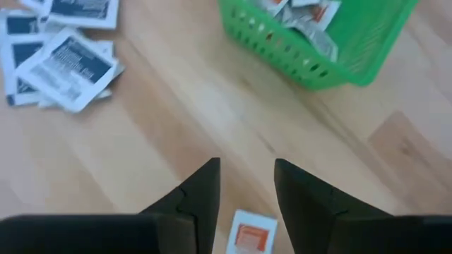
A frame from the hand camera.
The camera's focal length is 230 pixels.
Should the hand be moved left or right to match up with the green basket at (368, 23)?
right
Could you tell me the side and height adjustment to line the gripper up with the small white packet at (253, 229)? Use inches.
right: 0.3 inches / down: 2.7 inches
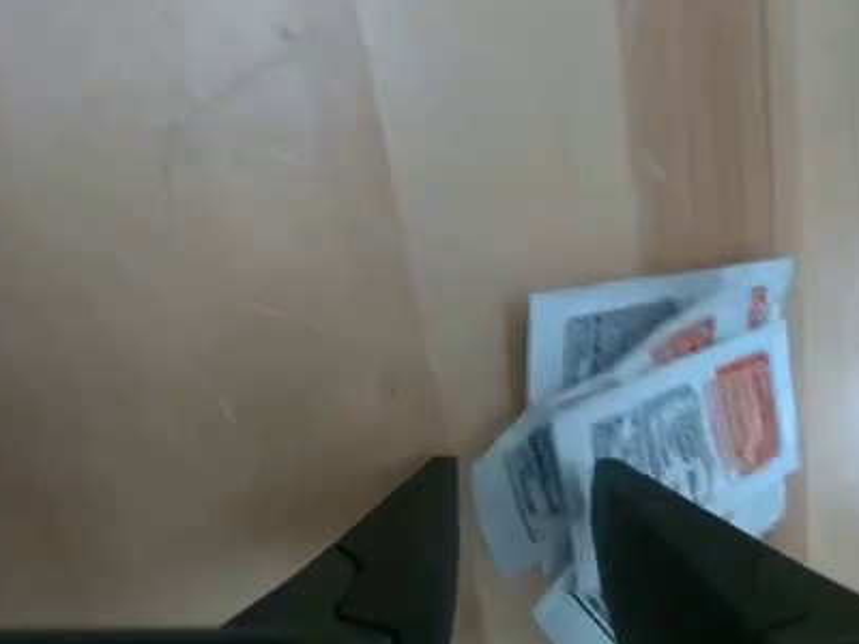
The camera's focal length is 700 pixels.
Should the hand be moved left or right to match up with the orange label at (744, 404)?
right
